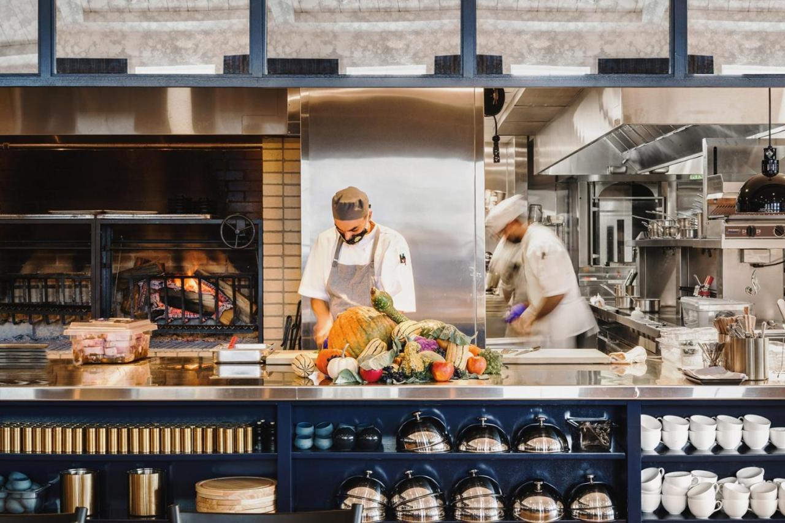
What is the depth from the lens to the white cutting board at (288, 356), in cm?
348.0
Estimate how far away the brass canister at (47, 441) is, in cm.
299.8
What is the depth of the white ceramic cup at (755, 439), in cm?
296.1
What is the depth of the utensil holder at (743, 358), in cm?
300.6
